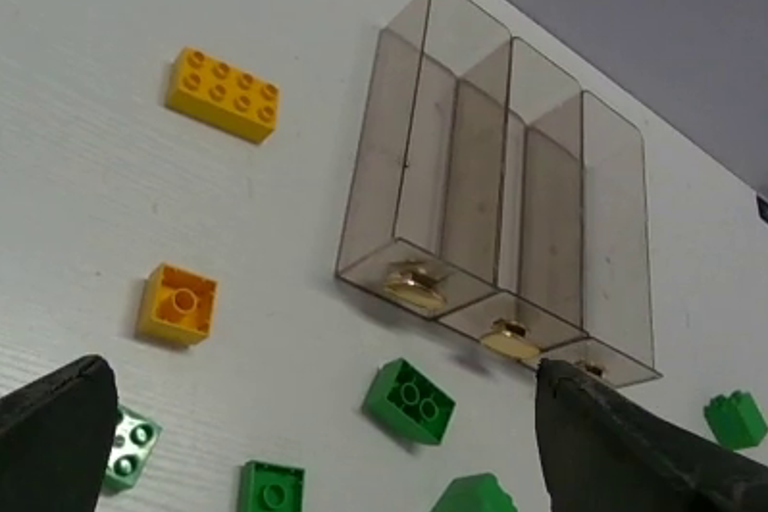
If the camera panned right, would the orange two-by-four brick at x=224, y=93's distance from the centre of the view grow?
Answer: yes
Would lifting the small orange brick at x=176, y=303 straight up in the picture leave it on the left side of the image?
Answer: yes
